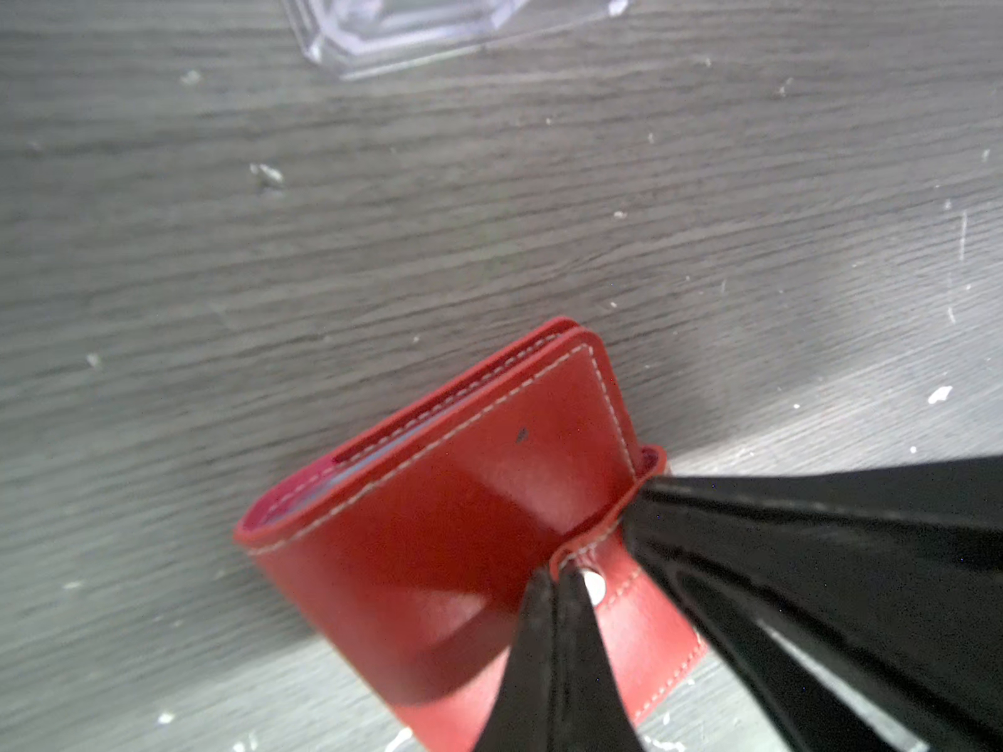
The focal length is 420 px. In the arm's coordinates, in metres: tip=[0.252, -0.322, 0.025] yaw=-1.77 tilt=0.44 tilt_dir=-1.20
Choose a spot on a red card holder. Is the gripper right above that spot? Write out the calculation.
Red card holder: at (405, 536)
Going straight down, the gripper lands at: (520, 559)
Offset right in the picture ≈ -0.028 m
Offset up in the picture ≈ 0.025 m
Picture right, in the arm's axes = (cos(yaw), sin(yaw)) = (cos(-1.77), sin(-1.77)) = (-0.198, -0.980)
Picture up, in the arm's axes = (-sin(yaw), cos(yaw)) = (0.980, -0.198)
Move = offset right × picture right + offset up × picture up = -0.028 × (-0.198, -0.980) + 0.025 × (0.980, -0.198) = (0.030, 0.022) m
Target = tip + move = (0.252, -0.322) + (0.030, 0.022) = (0.282, -0.300) m
Length of the move = √(0.030² + 0.022²) = 0.037 m
Lined up (within 0.02 m)? 0.037 ≥ 0.02, so no
